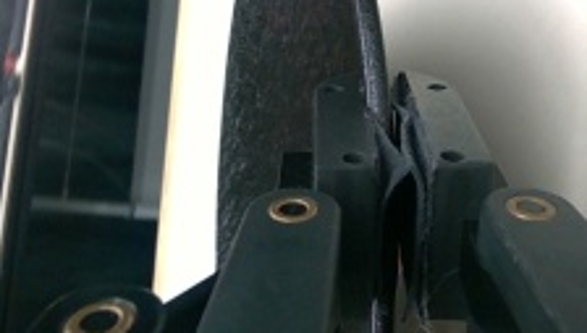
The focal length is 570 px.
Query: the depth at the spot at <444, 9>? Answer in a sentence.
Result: The depth is 8.1 in.
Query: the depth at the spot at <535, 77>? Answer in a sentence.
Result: The depth is 6.5 in.
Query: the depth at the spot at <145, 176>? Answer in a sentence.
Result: The depth is 68.4 in.
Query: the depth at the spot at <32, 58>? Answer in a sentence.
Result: The depth is 51.1 in.
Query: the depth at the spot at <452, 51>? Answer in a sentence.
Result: The depth is 7.8 in.
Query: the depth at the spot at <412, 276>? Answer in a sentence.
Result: The depth is 3.5 in.
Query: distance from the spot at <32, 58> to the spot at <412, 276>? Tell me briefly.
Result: Around 54.1 in.
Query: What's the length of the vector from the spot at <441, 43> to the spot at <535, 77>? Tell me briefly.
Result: Straight line: 1.9 in.
